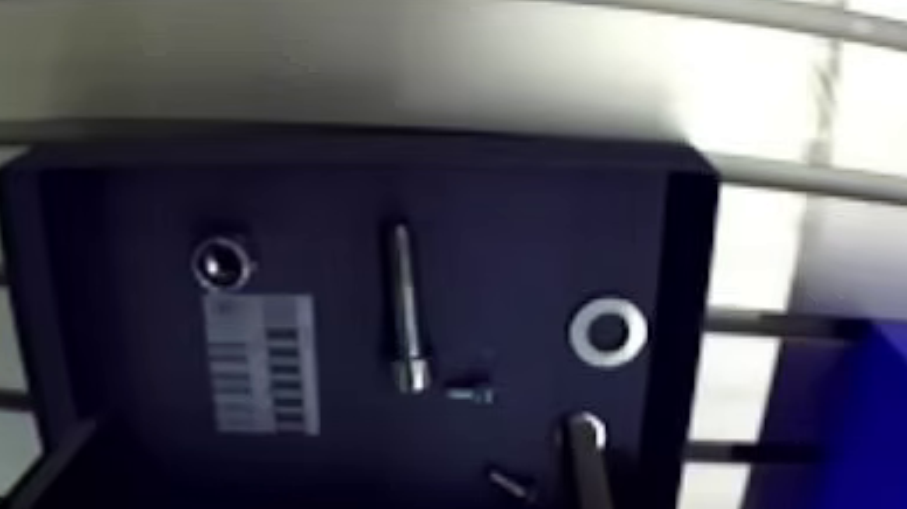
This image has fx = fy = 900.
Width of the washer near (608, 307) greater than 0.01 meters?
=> yep
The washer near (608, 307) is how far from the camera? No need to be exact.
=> 0.27 meters
